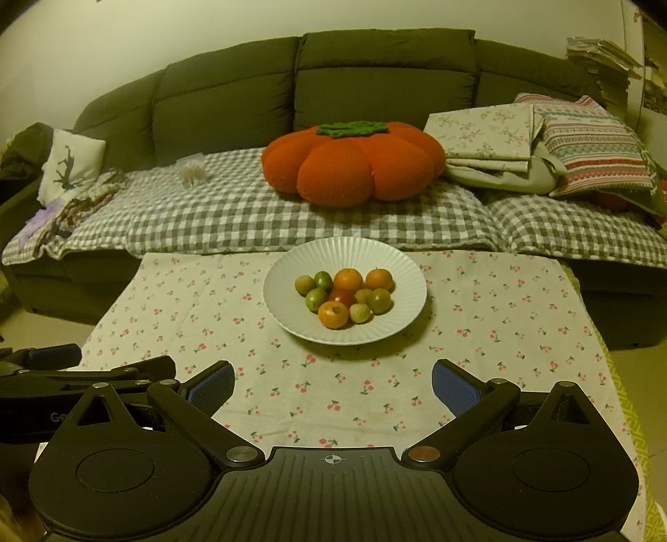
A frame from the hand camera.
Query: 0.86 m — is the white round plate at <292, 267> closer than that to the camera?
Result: yep
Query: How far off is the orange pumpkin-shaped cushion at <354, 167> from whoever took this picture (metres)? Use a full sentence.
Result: Looking through the camera, the orange pumpkin-shaped cushion at <354, 167> is about 0.476 m away.
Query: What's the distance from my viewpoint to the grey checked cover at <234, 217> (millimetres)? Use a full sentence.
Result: The distance from the camera to the grey checked cover at <234, 217> is 549 mm.
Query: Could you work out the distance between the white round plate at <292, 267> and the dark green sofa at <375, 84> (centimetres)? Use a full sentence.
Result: A straight line from the white round plate at <292, 267> to the dark green sofa at <375, 84> would be 73.0 cm long.
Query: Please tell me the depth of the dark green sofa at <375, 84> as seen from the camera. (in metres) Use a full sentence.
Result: From the viewpoint of this photo, the dark green sofa at <375, 84> is 0.810 m away.
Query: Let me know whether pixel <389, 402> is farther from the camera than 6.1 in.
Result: yep
